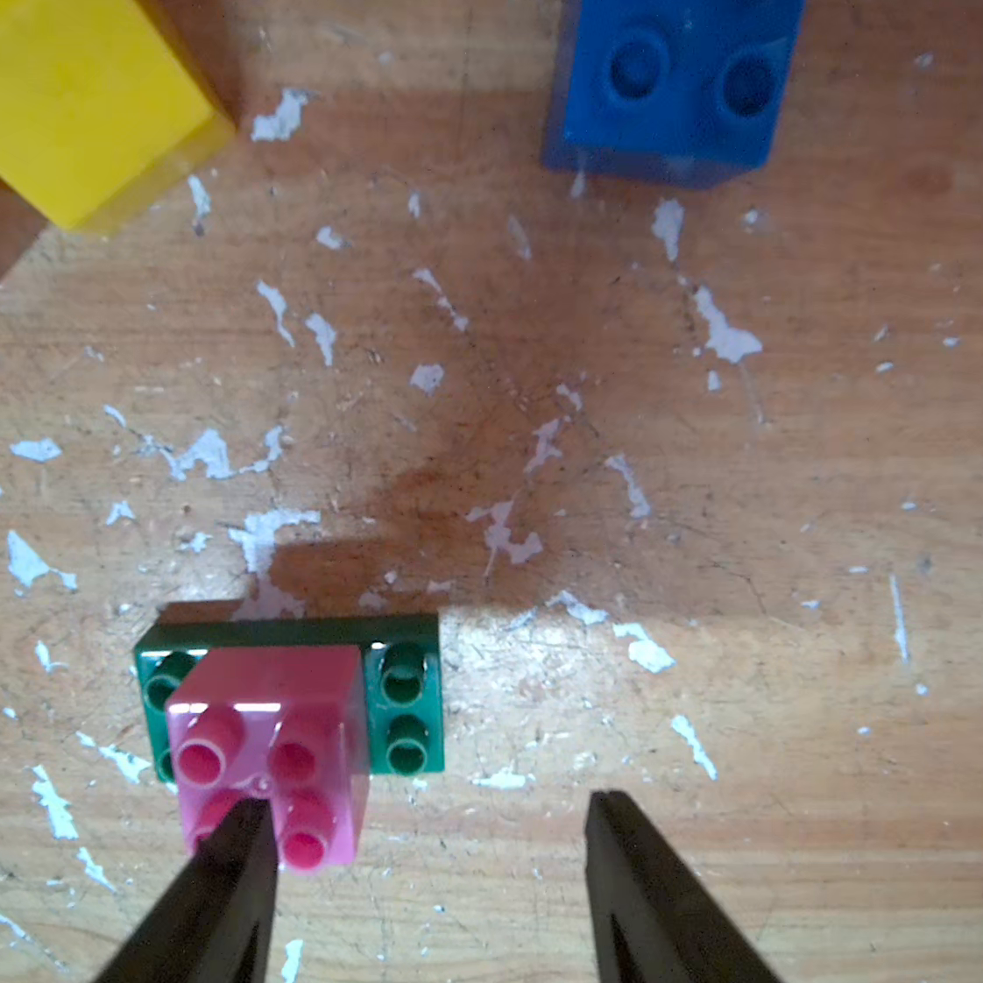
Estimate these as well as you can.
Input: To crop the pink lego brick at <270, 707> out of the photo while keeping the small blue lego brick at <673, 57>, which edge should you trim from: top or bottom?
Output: bottom
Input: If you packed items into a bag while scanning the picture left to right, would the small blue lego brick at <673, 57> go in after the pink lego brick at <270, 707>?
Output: yes
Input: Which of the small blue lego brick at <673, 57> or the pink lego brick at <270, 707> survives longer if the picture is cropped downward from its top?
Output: the pink lego brick
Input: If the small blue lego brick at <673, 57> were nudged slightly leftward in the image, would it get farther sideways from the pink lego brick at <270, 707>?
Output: no
